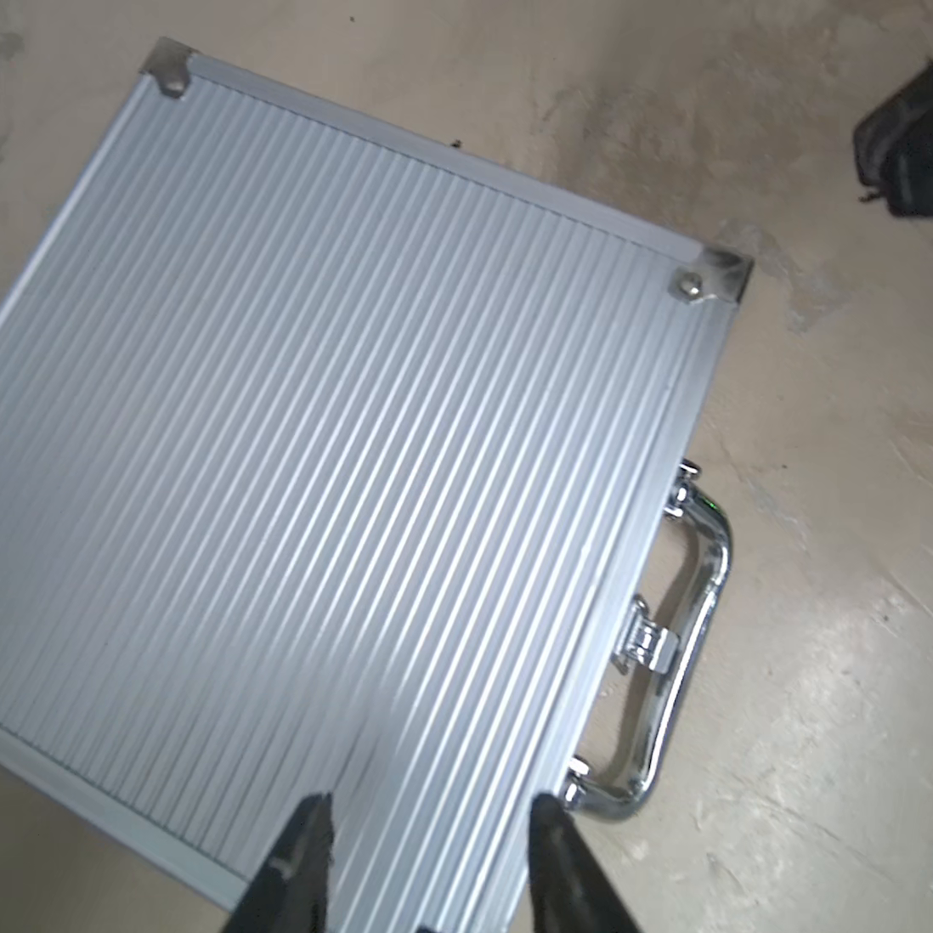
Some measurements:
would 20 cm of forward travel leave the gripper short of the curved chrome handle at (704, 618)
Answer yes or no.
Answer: no
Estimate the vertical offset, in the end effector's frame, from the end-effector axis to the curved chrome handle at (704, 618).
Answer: down by 4.0 cm
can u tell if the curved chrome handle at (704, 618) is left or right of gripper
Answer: right
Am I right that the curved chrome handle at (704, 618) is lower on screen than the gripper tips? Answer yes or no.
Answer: no
